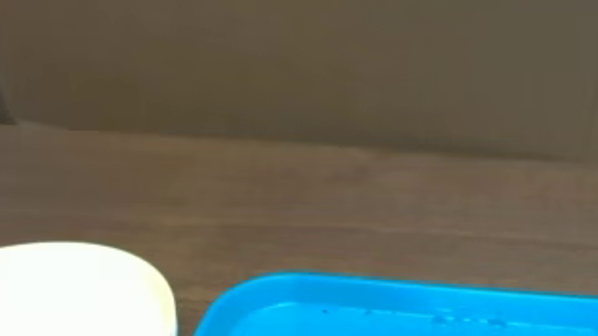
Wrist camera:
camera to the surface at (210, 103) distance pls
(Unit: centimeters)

67.3

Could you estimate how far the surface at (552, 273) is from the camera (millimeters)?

406

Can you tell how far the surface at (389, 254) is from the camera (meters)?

0.439

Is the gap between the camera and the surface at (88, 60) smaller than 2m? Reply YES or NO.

YES

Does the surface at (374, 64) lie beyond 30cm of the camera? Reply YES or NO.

YES

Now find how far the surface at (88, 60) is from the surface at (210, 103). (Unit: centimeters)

13.8

